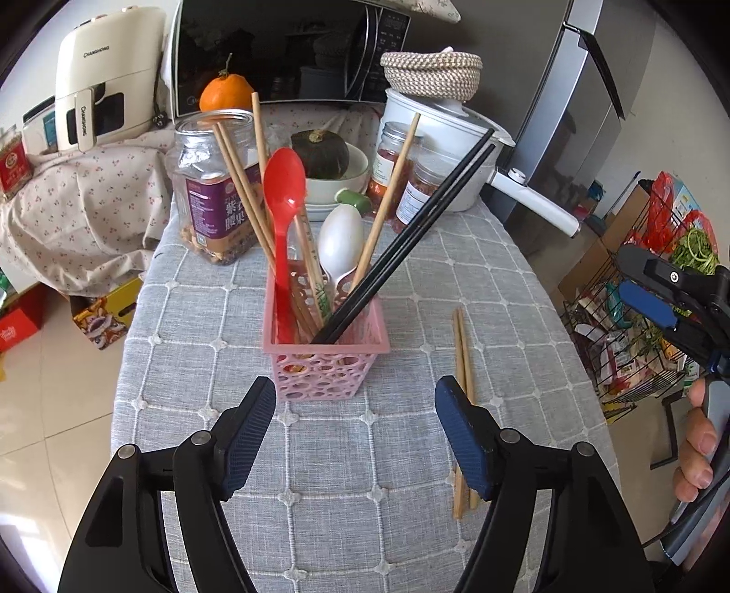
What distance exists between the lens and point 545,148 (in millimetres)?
426

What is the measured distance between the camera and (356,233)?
19.7cm

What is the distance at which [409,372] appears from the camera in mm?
277

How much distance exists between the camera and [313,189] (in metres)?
0.336

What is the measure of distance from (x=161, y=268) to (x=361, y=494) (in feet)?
1.089

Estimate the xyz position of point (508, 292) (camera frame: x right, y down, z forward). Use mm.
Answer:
(232, -25, 386)

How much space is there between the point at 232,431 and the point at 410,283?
0.307 meters

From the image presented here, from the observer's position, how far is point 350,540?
167mm

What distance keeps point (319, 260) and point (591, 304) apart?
673 mm

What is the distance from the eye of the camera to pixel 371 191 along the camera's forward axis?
1.299ft

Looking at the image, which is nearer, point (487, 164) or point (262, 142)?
point (262, 142)

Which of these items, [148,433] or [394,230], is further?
[394,230]

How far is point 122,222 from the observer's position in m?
0.392

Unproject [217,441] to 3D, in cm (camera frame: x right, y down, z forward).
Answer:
(-4.2, 4.0, 7.0)

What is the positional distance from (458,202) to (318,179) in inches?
10.32

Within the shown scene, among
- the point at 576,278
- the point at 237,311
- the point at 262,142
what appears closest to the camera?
the point at 262,142

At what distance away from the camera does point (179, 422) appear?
0.641ft

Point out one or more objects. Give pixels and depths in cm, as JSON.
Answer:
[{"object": "gray tablecloth", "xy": [320, 479], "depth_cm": 19.7}, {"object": "pink utensil basket", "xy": [325, 351], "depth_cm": 16.5}]
